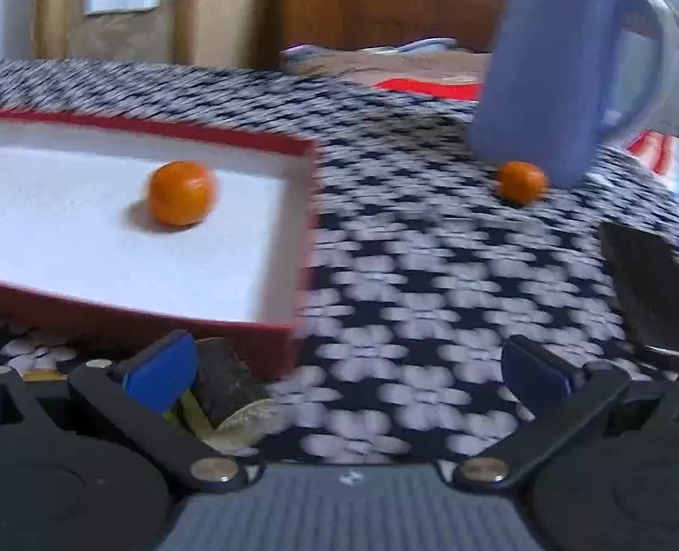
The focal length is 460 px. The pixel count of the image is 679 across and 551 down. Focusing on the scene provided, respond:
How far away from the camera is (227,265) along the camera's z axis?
252 mm

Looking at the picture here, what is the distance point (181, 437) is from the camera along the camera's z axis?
68mm

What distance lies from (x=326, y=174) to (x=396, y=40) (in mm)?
1223

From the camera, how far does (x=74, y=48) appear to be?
0.84 metres

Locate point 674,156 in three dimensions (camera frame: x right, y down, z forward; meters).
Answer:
(1.350, -0.441, 1.454)

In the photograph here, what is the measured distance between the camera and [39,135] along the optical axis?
0.31 metres

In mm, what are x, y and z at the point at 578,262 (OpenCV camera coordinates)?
(170, -6, 298)

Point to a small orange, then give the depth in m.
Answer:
[522,182], 0.365 m

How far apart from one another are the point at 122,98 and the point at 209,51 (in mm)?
770

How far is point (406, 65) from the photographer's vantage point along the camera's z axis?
115.9 centimetres

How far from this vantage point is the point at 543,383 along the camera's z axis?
0.10 m

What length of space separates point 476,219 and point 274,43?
1.04 m

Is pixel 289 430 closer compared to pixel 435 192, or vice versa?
pixel 289 430

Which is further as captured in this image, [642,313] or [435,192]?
[435,192]

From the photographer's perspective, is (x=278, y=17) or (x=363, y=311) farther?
(x=278, y=17)

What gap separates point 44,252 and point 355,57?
108.5 cm

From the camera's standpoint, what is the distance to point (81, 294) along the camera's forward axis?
0.21 metres

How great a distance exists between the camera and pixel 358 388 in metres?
0.20
